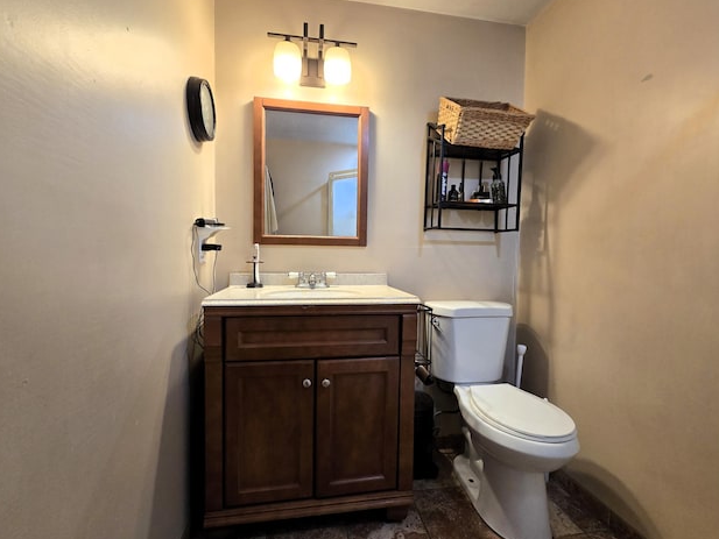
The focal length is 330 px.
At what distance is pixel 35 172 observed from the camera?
507mm

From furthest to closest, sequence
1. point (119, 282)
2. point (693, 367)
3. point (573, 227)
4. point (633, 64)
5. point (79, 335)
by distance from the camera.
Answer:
point (573, 227)
point (633, 64)
point (693, 367)
point (119, 282)
point (79, 335)

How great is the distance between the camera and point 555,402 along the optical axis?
1.65m

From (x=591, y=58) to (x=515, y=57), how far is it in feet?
1.67

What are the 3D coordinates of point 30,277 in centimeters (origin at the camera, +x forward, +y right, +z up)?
(50, -50, -1)

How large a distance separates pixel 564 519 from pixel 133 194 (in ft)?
6.49

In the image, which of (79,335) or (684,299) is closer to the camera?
(79,335)

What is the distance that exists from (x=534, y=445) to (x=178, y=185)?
60.1 inches

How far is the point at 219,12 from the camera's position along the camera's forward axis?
158 cm

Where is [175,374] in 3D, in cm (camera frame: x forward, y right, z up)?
(112, -63, -36)

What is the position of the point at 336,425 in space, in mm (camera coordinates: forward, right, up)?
(1273, -91, -604)

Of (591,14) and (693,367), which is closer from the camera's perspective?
(693,367)

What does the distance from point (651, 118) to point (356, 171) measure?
1217mm

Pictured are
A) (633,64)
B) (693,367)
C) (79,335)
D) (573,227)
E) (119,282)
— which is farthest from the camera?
(573,227)

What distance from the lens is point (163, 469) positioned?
1.04 m

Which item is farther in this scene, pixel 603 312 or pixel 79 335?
pixel 603 312

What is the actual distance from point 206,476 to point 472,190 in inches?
72.4

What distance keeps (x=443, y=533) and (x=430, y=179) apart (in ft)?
5.36

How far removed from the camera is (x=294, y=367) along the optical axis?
1.23 m

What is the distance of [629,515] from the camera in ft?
4.15

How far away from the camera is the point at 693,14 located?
1.08 m

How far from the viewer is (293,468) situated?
4.10ft

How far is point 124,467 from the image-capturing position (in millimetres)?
791
